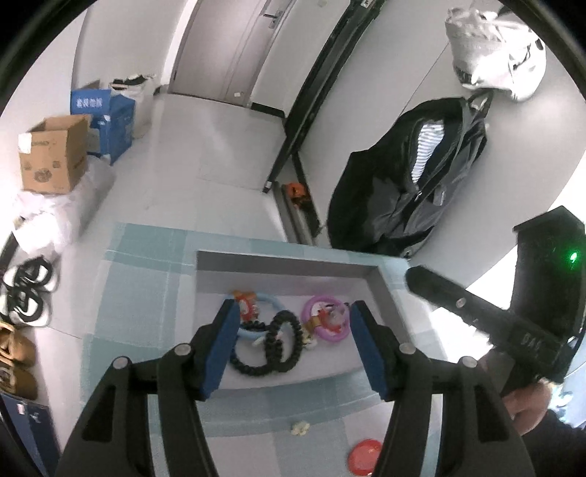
**Question:** whether the spot at pixel x=223, y=82 is farther from the viewer than the spot at pixel x=348, y=402
**Answer:** yes

**Question:** Along the viewing direction, how far away is the spot at pixel x=223, y=73?
**Answer:** 61.6 inches

**Question:** Tell me the distance between the camera and the spot at pixel x=340, y=59.
**Answer:** 35.2 inches

**Question:** Depth difference? the spot at pixel x=436, y=314 vs. the spot at pixel x=130, y=271.
**Answer:** 9.2 inches

**Question:** Tell me the distance between the camera and the spot at pixel x=481, y=220.
**Answer:** 13.0 inches

**Question:** Estimate the distance that separates the spot at pixel x=223, y=82 and the spot at pixel x=340, y=59.
**Answer:** 51.4 inches

